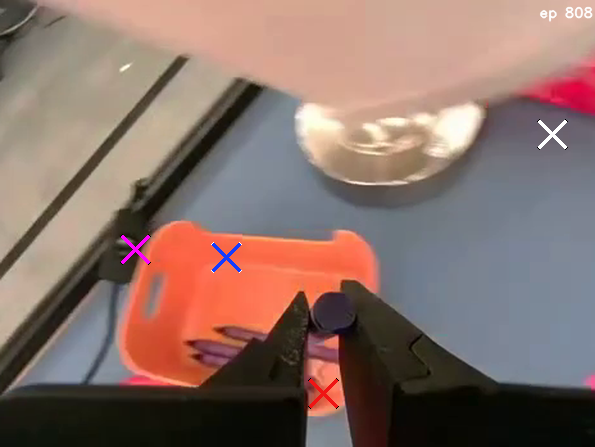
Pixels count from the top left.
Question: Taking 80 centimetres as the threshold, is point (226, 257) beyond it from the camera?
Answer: No.

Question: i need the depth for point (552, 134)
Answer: The range from the camera to point (552, 134) is 29.6 centimetres.

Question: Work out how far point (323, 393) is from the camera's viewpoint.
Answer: Point (323, 393) lies at roughly 24.0 centimetres from the camera.

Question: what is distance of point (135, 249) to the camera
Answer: The scene depth at point (135, 249) is 33.2 centimetres.

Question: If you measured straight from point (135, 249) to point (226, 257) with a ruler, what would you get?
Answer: Straight-line distance, point (135, 249) to point (226, 257): 8.2 centimetres.

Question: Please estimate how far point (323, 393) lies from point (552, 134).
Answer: A string stretched from point (323, 393) to point (552, 134) would measure 23.1 centimetres.

